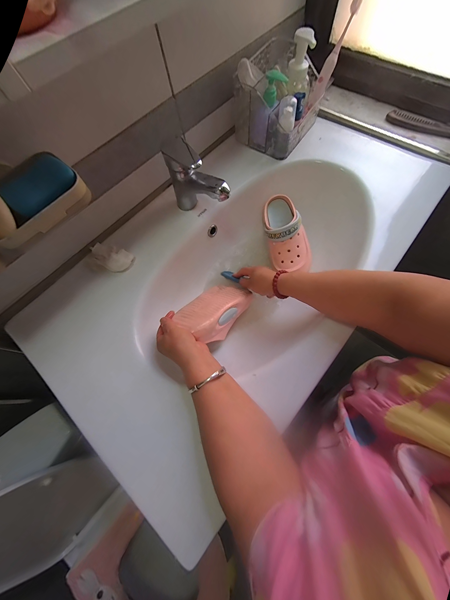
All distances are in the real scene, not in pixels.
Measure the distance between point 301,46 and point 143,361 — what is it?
2.213 ft

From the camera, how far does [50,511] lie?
60.3 cm

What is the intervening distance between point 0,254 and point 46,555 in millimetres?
798

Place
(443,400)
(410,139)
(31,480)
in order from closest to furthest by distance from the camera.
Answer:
(443,400)
(31,480)
(410,139)

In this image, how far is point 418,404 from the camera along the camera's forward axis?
0.628 feet

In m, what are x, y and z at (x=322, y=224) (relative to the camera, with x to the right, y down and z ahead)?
(0.258, -0.199, 0.556)

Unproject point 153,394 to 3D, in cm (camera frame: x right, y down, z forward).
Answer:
(-11.3, 15.2, 34.4)

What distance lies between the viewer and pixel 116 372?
1.149ft

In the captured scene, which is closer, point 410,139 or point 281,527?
point 281,527

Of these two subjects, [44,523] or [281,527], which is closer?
[281,527]

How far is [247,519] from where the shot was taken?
0.21m

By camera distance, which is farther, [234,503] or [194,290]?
[194,290]

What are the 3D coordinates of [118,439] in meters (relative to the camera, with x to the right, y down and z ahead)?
(-0.152, 0.199, 0.309)

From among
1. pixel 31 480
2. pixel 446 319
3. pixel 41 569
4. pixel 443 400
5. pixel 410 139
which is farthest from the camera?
pixel 41 569

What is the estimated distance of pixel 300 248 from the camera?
1.632 feet

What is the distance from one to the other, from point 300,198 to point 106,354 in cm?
55.3

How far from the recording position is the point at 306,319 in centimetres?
40.3

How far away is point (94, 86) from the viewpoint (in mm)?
334

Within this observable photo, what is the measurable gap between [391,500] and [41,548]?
0.87 meters

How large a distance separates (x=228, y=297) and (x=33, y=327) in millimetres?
353

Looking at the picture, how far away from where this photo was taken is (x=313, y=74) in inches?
19.25

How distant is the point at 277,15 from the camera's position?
52.6 cm

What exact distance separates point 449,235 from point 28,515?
130.4 cm
